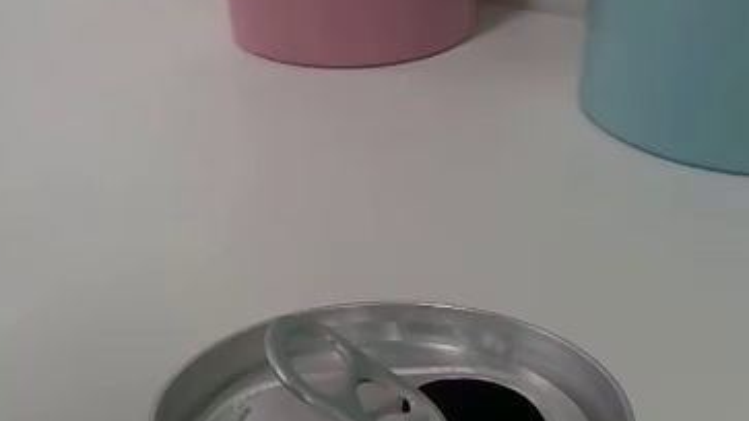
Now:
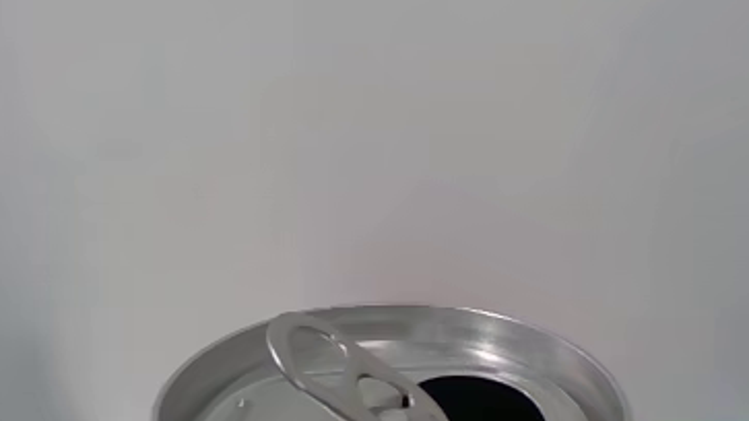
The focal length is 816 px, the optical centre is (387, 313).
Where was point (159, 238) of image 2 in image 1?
out of view
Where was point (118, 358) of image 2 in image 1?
out of view
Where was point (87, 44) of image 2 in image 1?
out of view
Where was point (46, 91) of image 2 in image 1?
out of view
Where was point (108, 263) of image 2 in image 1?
out of view
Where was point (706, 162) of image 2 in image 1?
out of view
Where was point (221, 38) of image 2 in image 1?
out of view
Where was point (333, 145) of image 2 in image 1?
out of view
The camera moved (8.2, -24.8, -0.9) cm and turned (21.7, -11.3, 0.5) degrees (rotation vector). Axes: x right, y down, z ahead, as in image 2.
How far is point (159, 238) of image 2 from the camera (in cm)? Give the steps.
Same point in image 1: out of view, so can't triangulate
Depth: about 71.8 cm
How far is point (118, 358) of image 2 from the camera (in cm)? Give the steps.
Same point in image 1: out of view, so can't triangulate
Depth: about 84.5 cm
